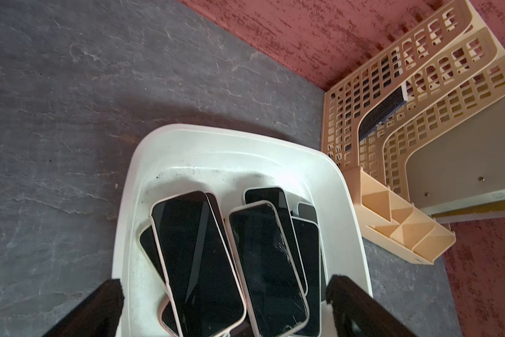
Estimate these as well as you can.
Gripper pointing at the box located at (221,146) with under 2 centimetres of offset from its axis? True or false?
false
How far apart sideways are the gripper tips and the pink-cased phone located at (197,268), and in what direction?
left: 3.3 centimetres
If I wanted my jaws lined up with the cracked phone located at (268,270), how far would I slide sideways?
right: 5.4 centimetres
